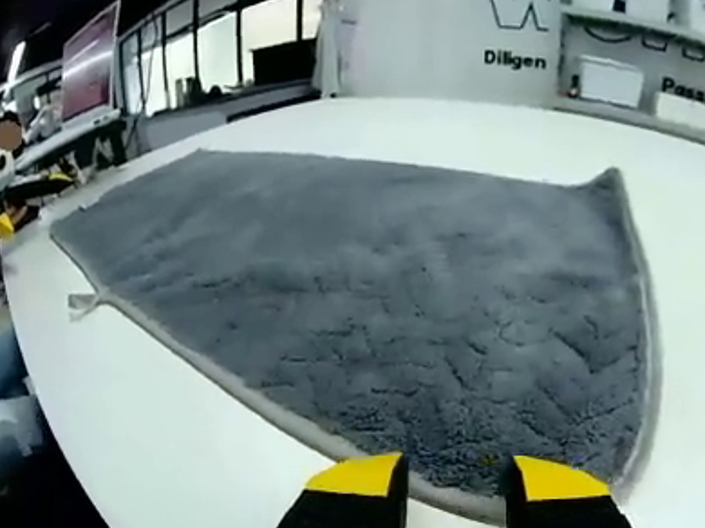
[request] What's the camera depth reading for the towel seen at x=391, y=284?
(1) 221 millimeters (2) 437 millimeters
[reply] (1) 221 millimeters
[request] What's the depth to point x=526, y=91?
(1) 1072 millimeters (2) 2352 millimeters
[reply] (2) 2352 millimeters
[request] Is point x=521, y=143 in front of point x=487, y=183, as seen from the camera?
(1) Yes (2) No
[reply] (2) No
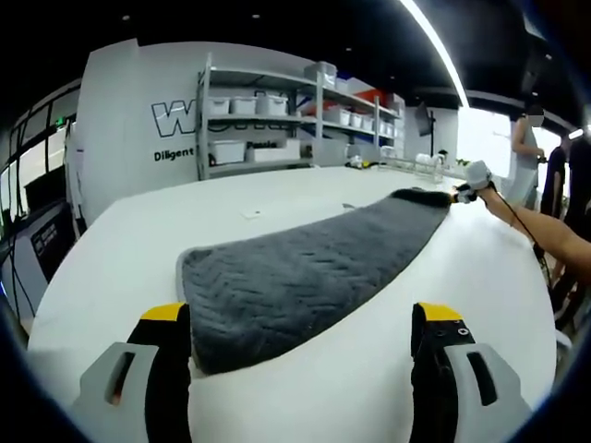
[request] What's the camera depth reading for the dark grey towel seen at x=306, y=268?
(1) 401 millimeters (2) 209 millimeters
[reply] (2) 209 millimeters
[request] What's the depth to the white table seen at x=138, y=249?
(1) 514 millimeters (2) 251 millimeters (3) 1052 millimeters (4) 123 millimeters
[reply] (2) 251 millimeters
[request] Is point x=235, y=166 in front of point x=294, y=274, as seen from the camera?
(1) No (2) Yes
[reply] (1) No
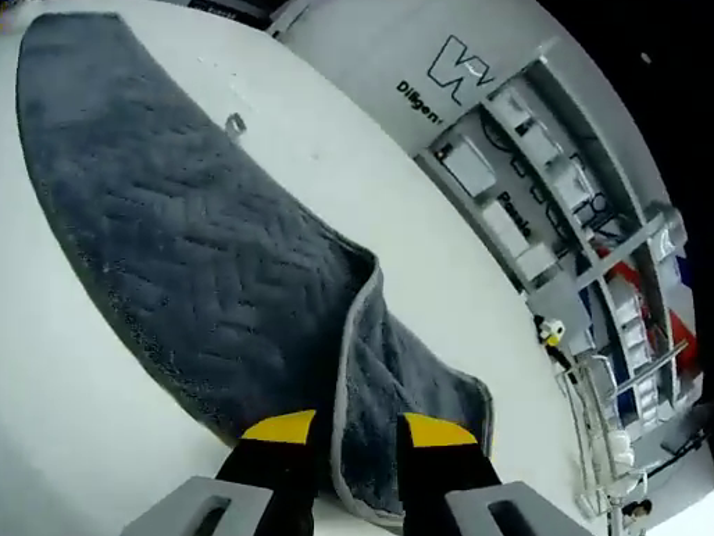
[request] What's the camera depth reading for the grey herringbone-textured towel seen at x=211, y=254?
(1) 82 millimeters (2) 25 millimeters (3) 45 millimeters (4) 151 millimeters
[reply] (4) 151 millimeters
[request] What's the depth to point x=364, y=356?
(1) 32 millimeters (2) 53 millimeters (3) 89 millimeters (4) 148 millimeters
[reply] (4) 148 millimeters
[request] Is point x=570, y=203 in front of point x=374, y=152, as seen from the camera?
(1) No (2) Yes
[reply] (1) No
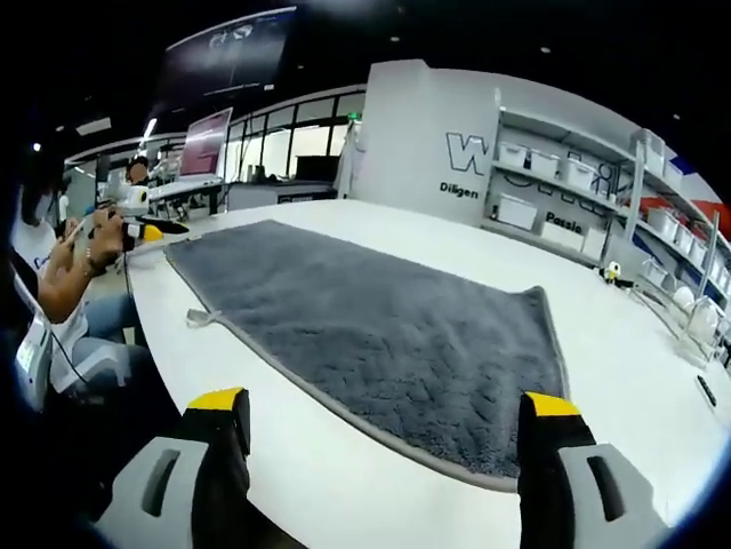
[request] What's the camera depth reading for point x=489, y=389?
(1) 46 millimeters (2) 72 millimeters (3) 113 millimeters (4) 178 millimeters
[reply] (4) 178 millimeters
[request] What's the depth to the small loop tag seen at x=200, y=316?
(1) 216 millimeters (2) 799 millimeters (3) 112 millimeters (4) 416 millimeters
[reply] (1) 216 millimeters
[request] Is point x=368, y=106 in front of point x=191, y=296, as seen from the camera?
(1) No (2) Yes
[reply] (1) No
